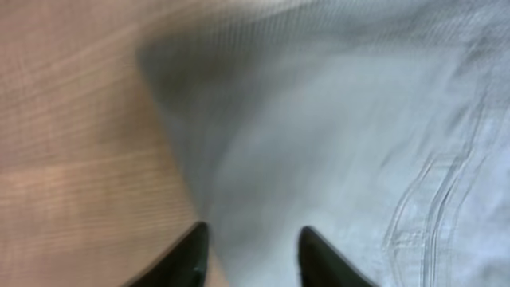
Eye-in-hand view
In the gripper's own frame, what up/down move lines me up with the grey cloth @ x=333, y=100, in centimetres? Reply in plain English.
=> The up/down move of the end effector in its own frame that lines it up with the grey cloth @ x=333, y=100 is 2.5 cm up.
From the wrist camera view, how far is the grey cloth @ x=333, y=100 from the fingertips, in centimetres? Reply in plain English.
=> From the end effector fingertips to the grey cloth @ x=333, y=100 it is 10.4 cm.
